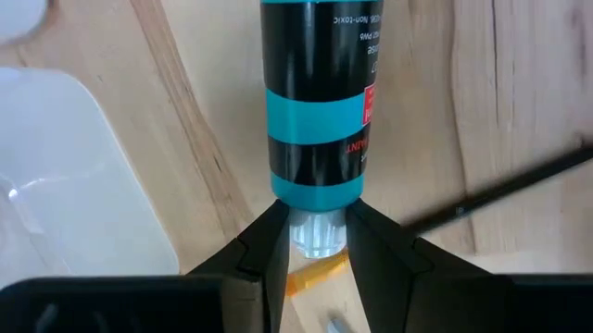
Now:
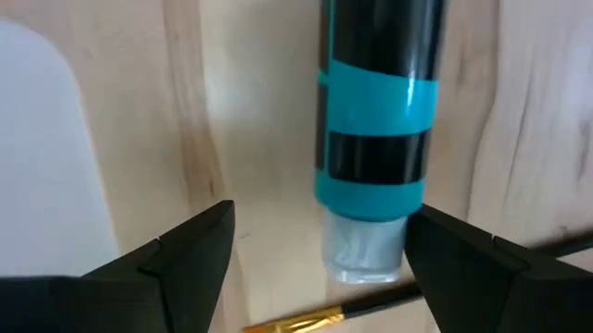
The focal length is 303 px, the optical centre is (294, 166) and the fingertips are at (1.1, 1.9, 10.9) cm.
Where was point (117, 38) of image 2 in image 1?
[112, 55]
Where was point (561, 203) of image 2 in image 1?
[570, 108]
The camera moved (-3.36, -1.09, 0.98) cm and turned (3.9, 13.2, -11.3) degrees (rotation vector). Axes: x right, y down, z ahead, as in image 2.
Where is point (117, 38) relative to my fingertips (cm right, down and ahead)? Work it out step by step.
Same point in image 1: (112, 55)
Lens distortion: small
Corrected for the turn = (112, 55) rotated by (-3.9, -13.2, 11.3) degrees = (37, 15)
Shift in x = 37 − 117 = -80 px
Pixels from centre = 37 − 294 = -257 px
Depth = (focal length × move right − pixels from centre × move ahead) / shift = (303 × (-3.36) − (-257) × 0.98) / (-80) = (-1018.08 − (-251.86)) / (-80) = -766.22 / (-80) = 9.6 cm
Right of the camera = (x − centre x) × depth / focal length = (117 − 294) × 9.6 / 303 = -5.6 cm
Down from the camera = (y − centre y) × depth / focal length = (38 − 166) × 9.6 / 303 = -4.1 cm
From the fingertips = (right, down, depth) − fingertips = (-5.6, -4.1, 9.6) − (1.1, 1.9, 10.9) = (-6.7, -6.0, -1.3) cm
If I closed now, would that point be between the fingertips? no
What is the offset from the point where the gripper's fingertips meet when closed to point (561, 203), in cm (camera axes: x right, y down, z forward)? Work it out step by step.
Same point in image 1: (570, 108)
Lens distortion: small
Corrected for the turn = (570, 108) rotated by (-3.9, -13.2, 11.3) degrees = (465, 176)
Shift in x = 465 − 561 = -96 px
Pixels from centre = 465 − 294 = 171 px
Depth = (focal length × move right − pixels from centre × move ahead) / shift = (303 × (-3.36) − 171 × 0.98) / (-96) = (-1018.08 − 167.58) / (-96) = -1185.66 / (-96) = 12.4 cm
Right of the camera ≈ 11.1 cm
Down from the camera ≈ 1.6 cm
From the fingertips = (right, down, depth) − fingertips = (11.1, 1.6, 12.4) − (1.1, 1.9, 10.9) = (10.0, -0.3, 1.5) cm
If I closed now, would that point be between the fingertips? no
